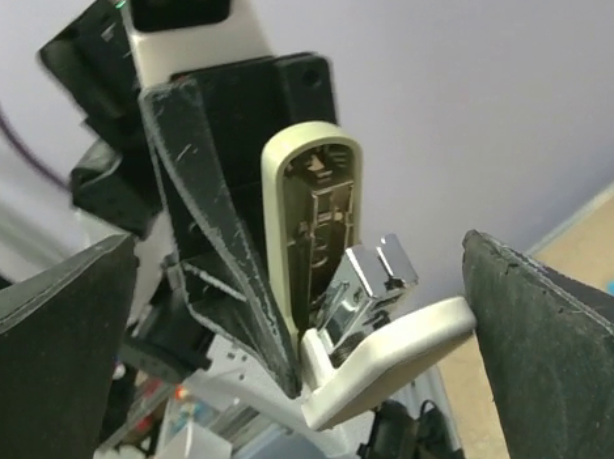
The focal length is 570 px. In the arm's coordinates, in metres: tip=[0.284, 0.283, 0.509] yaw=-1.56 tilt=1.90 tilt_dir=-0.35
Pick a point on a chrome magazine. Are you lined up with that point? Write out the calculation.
Chrome magazine: at (368, 281)
Spot straight below the gripper: (343, 316)
Error right in the image ≈ 0.014 m
Error up in the image ≈ -0.006 m (measured in the arm's xy plane; from this camera angle, the point appears above the landing spot)
Image right, in the arm's axes = (cos(yaw), sin(yaw)) = (cos(-1.56), sin(-1.56)) = (0.011, -1.000)
Image up, in the arm's axes = (-sin(yaw), cos(yaw)) = (1.000, 0.011)
Move = error right · image right + error up · image up = 0.014 · (0.011, -1.000) + (-0.006) · (1.000, 0.011) = (-0.006, -0.014) m
Goal = tip + move = (0.284, 0.283) + (-0.006, -0.014) = (0.278, 0.269) m
Distance to move = √((-0.006)² + (-0.014)²) = 0.015 m
Lined up (within 0.02 m)? 0.015 < 0.02, so yes
